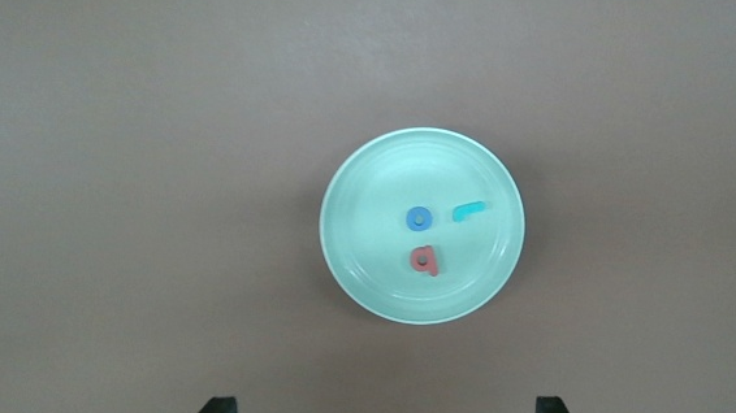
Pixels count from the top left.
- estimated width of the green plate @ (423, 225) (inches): 7.7
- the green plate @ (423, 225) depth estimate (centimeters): 50.5
